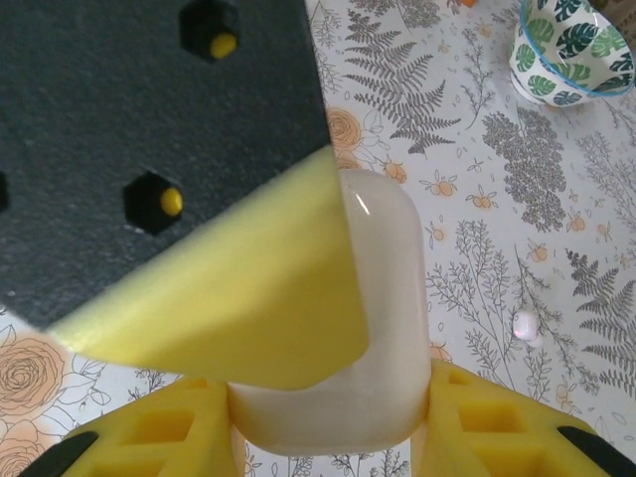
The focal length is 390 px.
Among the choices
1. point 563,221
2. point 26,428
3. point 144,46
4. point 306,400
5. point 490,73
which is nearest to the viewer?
point 144,46

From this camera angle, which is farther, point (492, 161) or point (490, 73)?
point (490, 73)

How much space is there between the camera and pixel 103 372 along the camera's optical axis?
206 mm

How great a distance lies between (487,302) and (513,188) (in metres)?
0.11

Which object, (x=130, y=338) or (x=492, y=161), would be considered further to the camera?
(x=492, y=161)

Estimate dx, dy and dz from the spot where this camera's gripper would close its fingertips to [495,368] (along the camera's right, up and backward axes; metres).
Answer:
(0.120, -0.055, -0.175)

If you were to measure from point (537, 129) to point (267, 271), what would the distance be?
0.40 m

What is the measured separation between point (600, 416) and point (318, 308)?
32.3cm

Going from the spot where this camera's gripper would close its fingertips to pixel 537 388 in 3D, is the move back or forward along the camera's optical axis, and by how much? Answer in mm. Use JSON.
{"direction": "forward", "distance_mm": 178}

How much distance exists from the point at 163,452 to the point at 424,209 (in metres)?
0.27

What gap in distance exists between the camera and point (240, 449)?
6.7 cm

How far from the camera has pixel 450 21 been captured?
0.39m

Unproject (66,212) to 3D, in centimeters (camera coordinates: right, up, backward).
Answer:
(-2.7, 0.3, -4.1)

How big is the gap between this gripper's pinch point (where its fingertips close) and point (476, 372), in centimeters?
20.8

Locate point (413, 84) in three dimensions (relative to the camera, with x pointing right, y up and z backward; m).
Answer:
(0.083, 0.137, -0.346)

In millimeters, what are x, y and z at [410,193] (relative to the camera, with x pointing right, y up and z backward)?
(70, 35, -303)

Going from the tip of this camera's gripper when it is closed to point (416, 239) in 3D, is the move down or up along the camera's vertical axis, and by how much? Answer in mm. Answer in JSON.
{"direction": "up", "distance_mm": 35}

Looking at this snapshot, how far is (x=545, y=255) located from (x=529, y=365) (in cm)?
9.3

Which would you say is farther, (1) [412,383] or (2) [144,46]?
(1) [412,383]

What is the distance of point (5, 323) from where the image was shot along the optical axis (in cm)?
20.2

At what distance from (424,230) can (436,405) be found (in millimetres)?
233

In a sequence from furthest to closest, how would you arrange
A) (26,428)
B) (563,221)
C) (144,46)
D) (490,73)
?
(490,73) → (563,221) → (26,428) → (144,46)

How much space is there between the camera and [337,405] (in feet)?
0.24

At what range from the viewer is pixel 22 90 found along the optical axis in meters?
0.04

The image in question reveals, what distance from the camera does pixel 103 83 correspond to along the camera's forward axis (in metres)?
0.04

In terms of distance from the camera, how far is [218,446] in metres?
0.06

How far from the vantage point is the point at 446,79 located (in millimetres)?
361
